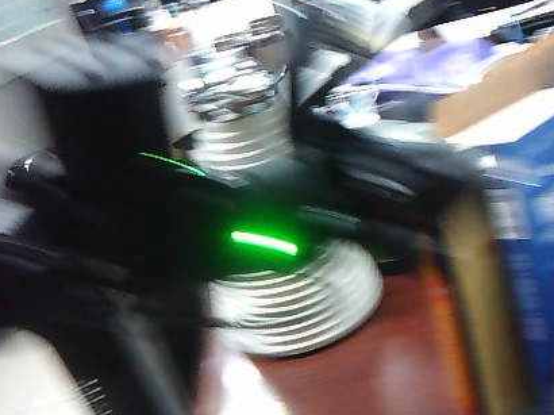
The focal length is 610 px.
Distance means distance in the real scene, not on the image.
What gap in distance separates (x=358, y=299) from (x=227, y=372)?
14.8 centimetres

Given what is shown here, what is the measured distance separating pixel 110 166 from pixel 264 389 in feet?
1.266

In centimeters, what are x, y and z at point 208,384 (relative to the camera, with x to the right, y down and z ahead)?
(-6.6, 17.2, 60.5)

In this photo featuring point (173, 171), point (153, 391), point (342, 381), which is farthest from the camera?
point (153, 391)

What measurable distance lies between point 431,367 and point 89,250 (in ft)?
1.218

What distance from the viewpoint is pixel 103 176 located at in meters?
0.239

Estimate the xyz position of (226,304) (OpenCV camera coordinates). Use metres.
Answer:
(-0.051, 0.100, 0.637)

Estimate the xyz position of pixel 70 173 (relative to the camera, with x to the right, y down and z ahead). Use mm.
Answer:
(-75, -12, 238)

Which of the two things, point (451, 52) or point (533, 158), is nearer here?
point (533, 158)

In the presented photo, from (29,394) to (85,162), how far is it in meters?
1.970

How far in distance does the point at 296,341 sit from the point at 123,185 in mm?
383

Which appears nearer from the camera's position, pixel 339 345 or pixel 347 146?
pixel 347 146

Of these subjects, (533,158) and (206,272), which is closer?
(206,272)

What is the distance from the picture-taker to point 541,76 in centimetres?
42.5

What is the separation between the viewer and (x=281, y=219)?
270 mm

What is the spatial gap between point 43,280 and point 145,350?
1.253 feet

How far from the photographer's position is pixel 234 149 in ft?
1.807

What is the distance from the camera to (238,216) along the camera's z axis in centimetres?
26.9

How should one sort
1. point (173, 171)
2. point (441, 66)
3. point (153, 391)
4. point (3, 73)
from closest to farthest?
point (173, 171) → point (153, 391) → point (441, 66) → point (3, 73)

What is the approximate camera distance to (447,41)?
43.62 inches

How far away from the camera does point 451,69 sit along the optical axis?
1019 millimetres

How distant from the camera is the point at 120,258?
0.251m

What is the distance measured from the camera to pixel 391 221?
27.0 centimetres
